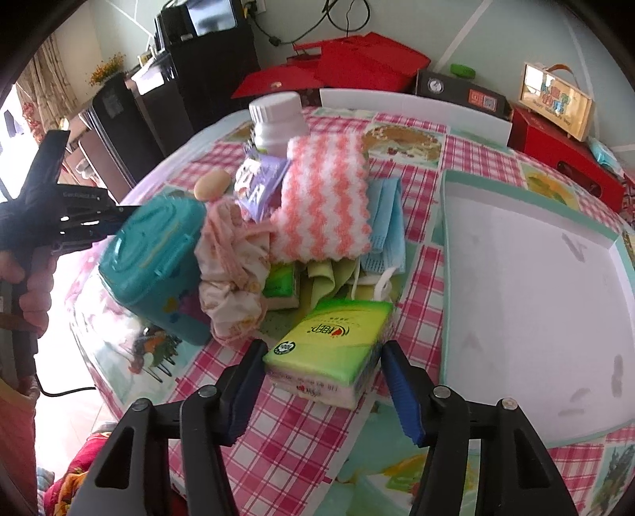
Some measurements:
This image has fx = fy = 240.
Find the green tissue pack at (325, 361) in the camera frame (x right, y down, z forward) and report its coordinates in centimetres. (0.1, 3.3, 9.6)
